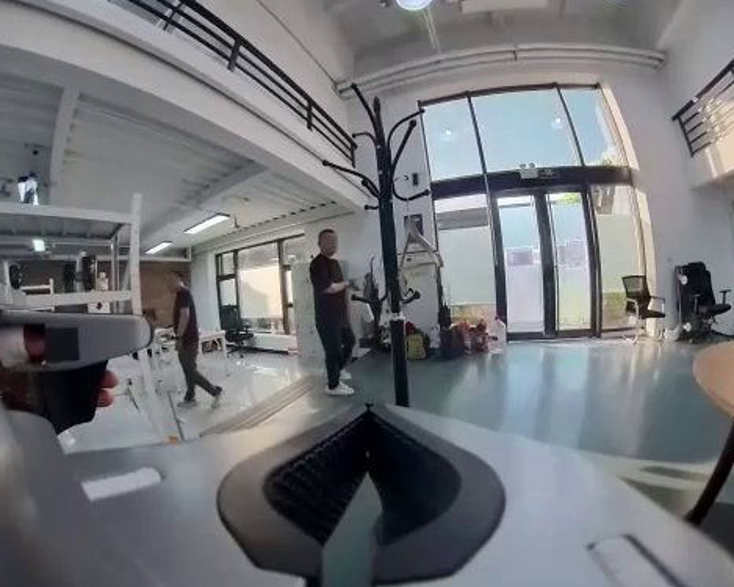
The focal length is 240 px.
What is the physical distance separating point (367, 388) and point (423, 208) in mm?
2678

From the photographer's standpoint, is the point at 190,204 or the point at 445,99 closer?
the point at 190,204

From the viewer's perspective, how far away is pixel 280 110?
5.786 ft

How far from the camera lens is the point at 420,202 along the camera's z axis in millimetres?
3461

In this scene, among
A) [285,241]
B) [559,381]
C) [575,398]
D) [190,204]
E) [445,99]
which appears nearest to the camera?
[575,398]

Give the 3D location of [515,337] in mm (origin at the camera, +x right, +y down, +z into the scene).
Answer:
(2277, 683, 3236)

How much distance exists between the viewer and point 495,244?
10.670 ft

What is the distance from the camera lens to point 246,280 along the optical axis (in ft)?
16.833

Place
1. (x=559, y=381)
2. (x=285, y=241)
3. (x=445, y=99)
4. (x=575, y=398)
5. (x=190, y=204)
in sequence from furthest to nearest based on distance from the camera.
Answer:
(x=285, y=241), (x=445, y=99), (x=190, y=204), (x=559, y=381), (x=575, y=398)

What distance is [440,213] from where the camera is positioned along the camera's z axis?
353.2 centimetres

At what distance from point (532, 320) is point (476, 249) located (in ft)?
4.572

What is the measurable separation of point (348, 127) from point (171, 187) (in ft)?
9.887

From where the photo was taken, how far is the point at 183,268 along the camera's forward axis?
5.185 meters

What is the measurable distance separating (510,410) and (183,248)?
23.558 ft

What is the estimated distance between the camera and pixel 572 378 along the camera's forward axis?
5.947 feet

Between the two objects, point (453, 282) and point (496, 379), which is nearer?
point (496, 379)

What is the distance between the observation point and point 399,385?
29.49 inches

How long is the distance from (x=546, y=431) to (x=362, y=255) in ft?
10.781

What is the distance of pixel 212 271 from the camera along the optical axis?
17.361 feet

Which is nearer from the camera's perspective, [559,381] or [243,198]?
[559,381]

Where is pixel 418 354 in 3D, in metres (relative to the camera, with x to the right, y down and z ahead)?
(0.678, 0.808, 3.029)

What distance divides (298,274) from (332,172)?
175.2 cm

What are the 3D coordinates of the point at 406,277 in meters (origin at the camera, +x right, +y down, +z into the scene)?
(0.586, -0.236, 3.510)
